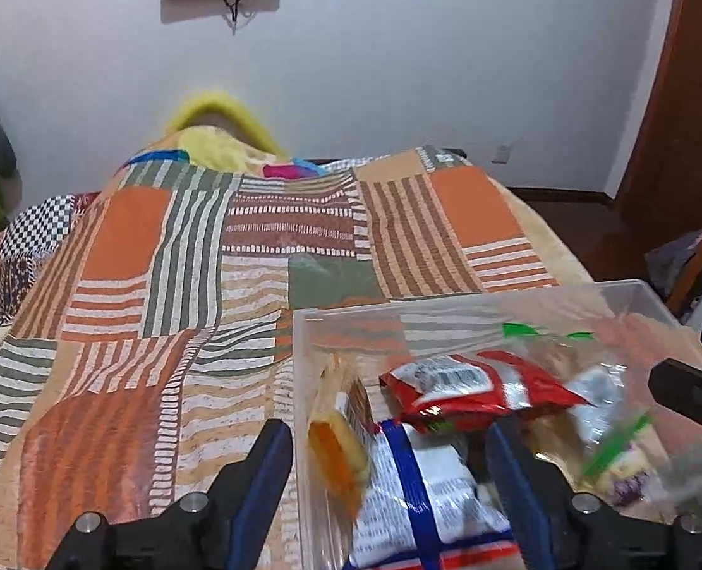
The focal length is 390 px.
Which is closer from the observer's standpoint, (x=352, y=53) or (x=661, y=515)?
(x=661, y=515)

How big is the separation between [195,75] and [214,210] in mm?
952

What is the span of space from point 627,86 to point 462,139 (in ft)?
3.347

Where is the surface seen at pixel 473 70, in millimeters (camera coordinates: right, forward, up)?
(459, 1331, 873)

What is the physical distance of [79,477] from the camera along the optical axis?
0.207 m

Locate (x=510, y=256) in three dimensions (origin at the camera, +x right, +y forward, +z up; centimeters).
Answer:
(20.8, 48.1, 4.1)

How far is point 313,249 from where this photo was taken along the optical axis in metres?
0.484

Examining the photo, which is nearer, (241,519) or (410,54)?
(241,519)

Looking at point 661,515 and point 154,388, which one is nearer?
point 661,515

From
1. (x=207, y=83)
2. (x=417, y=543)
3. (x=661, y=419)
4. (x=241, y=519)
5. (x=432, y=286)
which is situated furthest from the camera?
(x=207, y=83)

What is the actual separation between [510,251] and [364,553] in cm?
43.6

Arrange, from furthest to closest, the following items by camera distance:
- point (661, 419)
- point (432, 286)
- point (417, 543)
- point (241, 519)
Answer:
1. point (432, 286)
2. point (661, 419)
3. point (417, 543)
4. point (241, 519)

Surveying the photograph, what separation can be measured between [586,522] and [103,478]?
287 millimetres

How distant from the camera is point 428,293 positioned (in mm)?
430

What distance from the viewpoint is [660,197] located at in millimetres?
1464

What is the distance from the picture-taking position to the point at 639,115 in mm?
1493

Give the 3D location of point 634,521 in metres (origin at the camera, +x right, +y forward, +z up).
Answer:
(0.061, 0.056, -0.050)

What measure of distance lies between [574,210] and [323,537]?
2.074 metres

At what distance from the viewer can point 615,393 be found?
0.162 meters

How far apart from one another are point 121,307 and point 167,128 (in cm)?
106.4

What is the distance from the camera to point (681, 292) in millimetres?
935

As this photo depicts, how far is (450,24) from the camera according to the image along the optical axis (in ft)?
3.905

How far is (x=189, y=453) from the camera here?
23.3 centimetres
